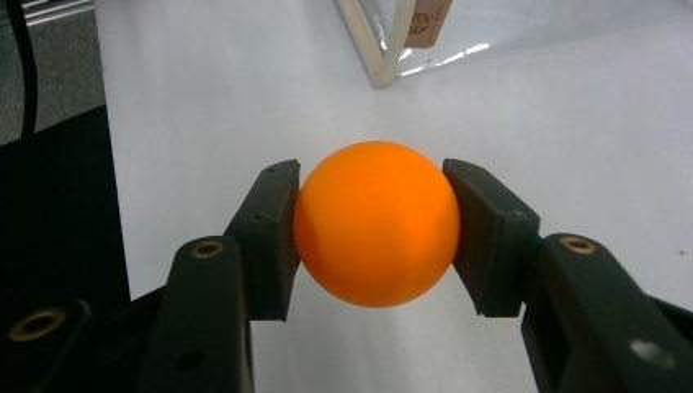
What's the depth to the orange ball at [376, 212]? Roughly 8.4 cm.
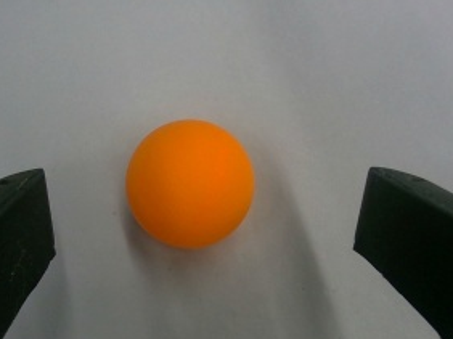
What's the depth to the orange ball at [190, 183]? Roughly 9.8 cm.
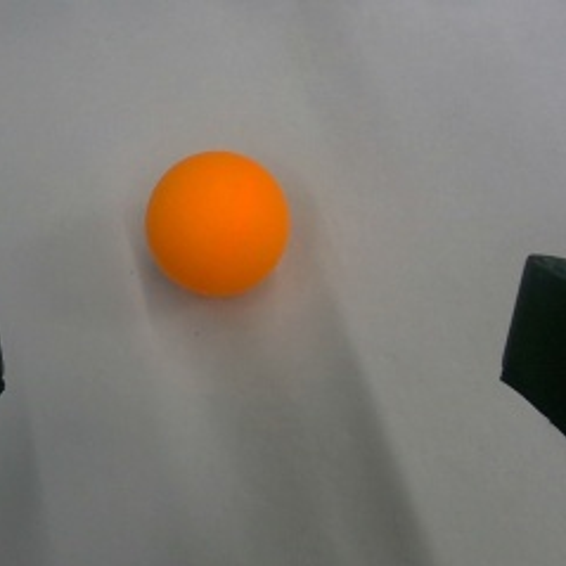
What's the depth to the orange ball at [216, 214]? Roughly 13.1 cm.
